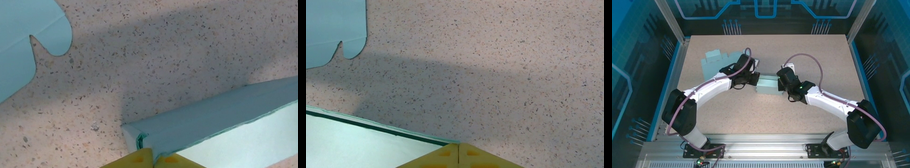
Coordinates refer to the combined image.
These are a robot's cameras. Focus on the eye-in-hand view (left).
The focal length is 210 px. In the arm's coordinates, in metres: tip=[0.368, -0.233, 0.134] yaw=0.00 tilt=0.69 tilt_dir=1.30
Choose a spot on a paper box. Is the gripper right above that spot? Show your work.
Paper box: at (220, 116)
Spot straight below the gripper: (130, 142)
Error right in the image ≈ 0.043 m
Error up in the image ≈ 0.021 m
Image right, in the arm's axes = (cos(yaw), sin(yaw)) = (cos(0.00), sin(0.00)) = (1.000, 0.000)
Image up, in the arm's axes = (-sin(yaw), cos(yaw)) = (0.000, 1.000)
Move = error right · image right + error up · image up = 0.043 · (1.000, 0.000) + 0.021 · (0.000, 1.000) = (0.043, 0.021) m
Goal = tip + move = (0.368, -0.233) + (0.043, 0.021) = (0.411, -0.212) m
Distance to move = √(0.043² + 0.021²) = 0.048 m
Lined up (within 0.02 m)? 0.048 ≥ 0.02, so no
